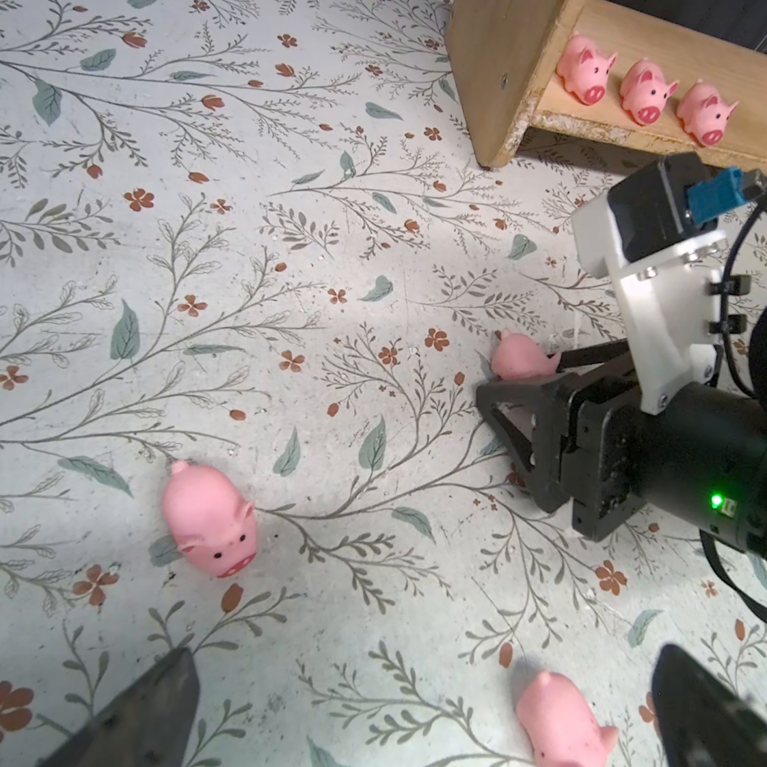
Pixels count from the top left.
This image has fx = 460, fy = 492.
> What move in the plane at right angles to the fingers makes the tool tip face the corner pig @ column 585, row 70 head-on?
Before approaching the corner pig @ column 585, row 70, the arm must first move 12 centimeters to the right and 14 centimeters up.
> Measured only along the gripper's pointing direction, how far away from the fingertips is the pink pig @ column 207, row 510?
The forward offset of the pink pig @ column 207, row 510 from the gripper's fingertips along the tool axis is 10 centimeters.
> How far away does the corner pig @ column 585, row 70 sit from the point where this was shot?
The corner pig @ column 585, row 70 is at a depth of 34 centimeters.
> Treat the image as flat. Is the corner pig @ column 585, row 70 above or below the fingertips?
In the image, the corner pig @ column 585, row 70 is above the fingertips.
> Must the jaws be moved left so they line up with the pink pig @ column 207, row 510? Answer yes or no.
yes
